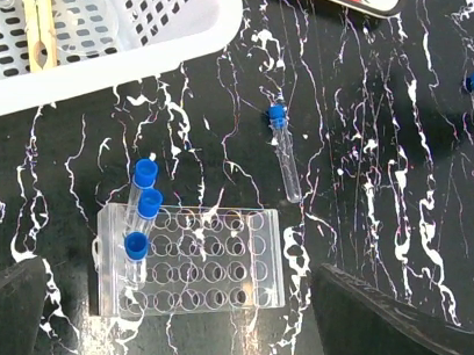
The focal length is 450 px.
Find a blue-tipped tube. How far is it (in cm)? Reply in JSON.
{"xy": [275, 114], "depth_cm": 40.3}
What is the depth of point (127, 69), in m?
0.245
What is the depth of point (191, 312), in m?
0.344
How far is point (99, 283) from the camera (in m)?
0.321
